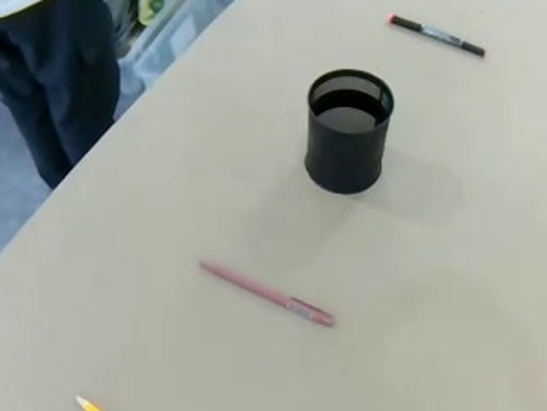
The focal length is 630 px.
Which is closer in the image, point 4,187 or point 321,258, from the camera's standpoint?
point 321,258

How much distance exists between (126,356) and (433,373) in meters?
0.28

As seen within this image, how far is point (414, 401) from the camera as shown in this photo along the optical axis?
20.95 inches

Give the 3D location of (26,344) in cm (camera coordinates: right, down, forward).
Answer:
(-24.0, 13.2, 56.6)

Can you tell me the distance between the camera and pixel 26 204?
1.79 metres

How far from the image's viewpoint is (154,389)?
0.54 m

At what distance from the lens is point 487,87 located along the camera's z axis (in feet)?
2.41

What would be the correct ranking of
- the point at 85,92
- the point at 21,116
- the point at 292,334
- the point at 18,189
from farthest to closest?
the point at 18,189 > the point at 21,116 > the point at 85,92 > the point at 292,334

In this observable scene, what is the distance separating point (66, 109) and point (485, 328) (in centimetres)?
101.2

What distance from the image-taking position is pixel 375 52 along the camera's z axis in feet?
2.51

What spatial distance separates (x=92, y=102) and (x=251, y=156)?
72.9cm

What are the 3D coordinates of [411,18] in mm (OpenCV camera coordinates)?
(185, -251, 801)

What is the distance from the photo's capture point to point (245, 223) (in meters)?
0.63

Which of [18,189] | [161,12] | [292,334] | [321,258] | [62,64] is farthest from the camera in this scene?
[161,12]

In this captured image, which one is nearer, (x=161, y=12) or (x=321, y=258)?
(x=321, y=258)

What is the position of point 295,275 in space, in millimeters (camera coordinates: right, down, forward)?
(22, 67, 602)

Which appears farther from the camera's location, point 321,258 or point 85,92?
point 85,92

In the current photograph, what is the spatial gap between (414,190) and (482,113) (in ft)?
0.49

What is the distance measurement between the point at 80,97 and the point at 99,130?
4.91 inches

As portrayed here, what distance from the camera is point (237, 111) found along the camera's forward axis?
716 millimetres

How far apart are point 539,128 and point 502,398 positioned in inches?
13.10

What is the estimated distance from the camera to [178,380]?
546 mm

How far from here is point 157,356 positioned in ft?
1.83
